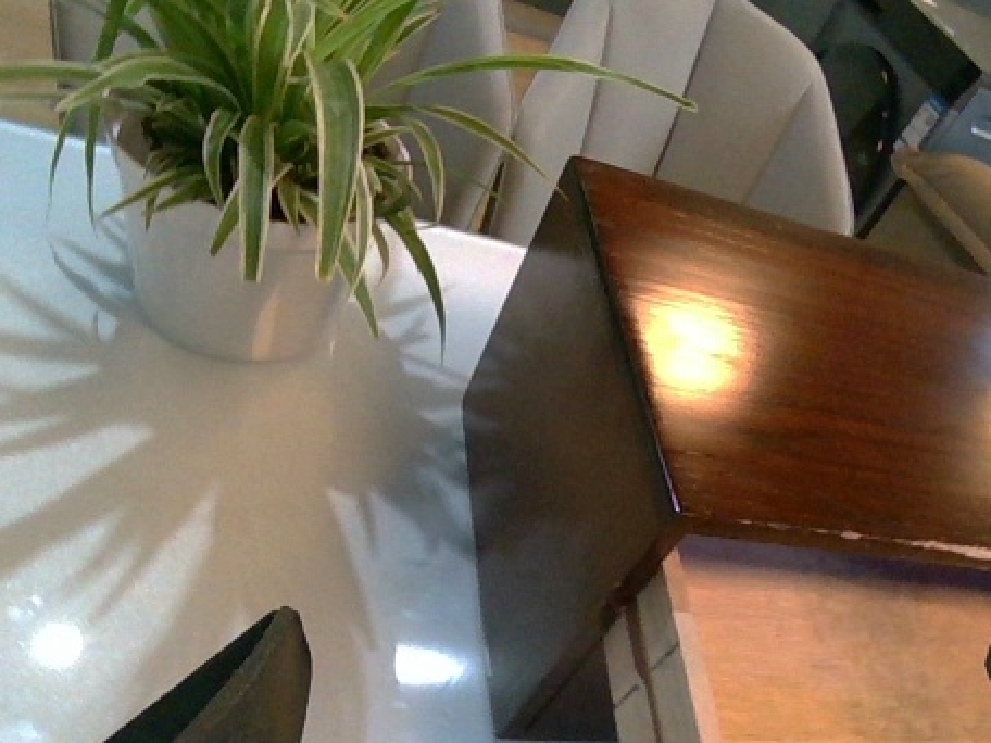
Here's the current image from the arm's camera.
Does a forward translation of 0.5 m carry the gripper's fingertips past the point level with the drawer at (x=820, y=687)?
a. No b. Yes
b
Which way must the potted spider plant at (x=255, y=166) move to reach the drawer at (x=820, y=687), left or right?
a. left b. right
b
Up or down in the image: which way must the drawer at (x=820, y=687) move to reach the potted spider plant at (x=255, y=166)?
a. down b. up
b
